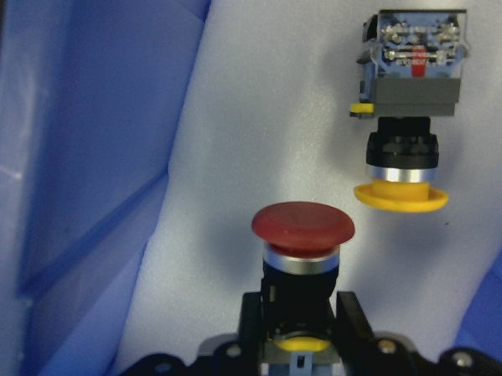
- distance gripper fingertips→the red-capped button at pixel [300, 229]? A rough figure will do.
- approx. 4 cm
